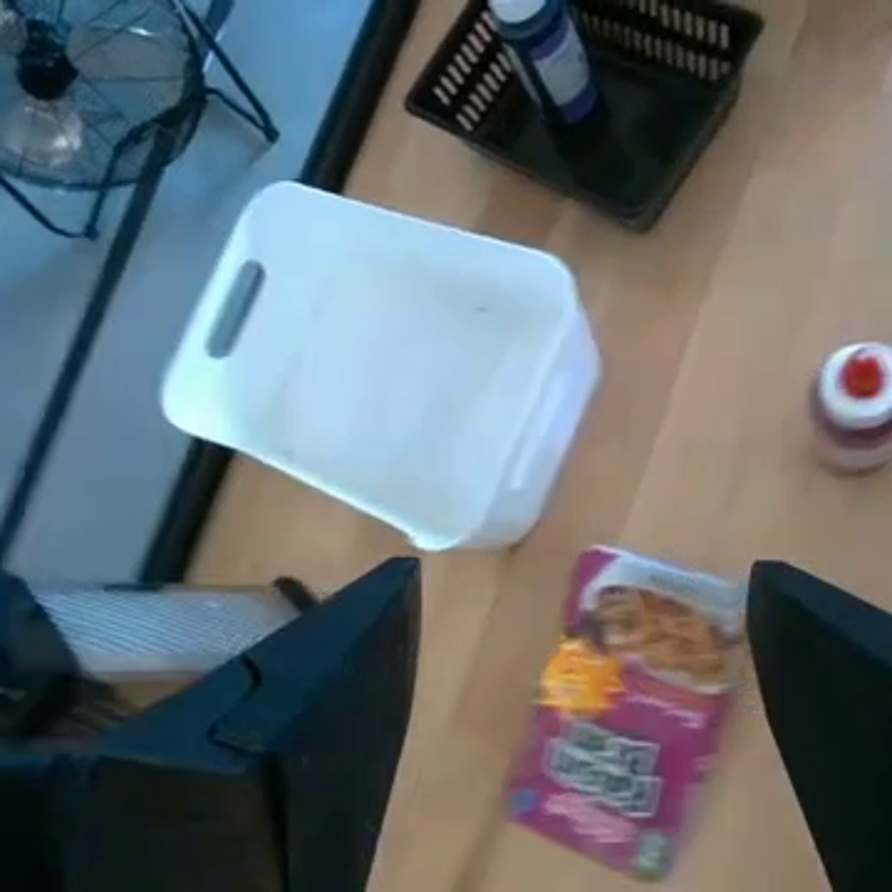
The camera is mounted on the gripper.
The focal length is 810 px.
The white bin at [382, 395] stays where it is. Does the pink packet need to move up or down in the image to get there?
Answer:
up
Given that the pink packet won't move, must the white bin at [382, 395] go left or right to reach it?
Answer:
right
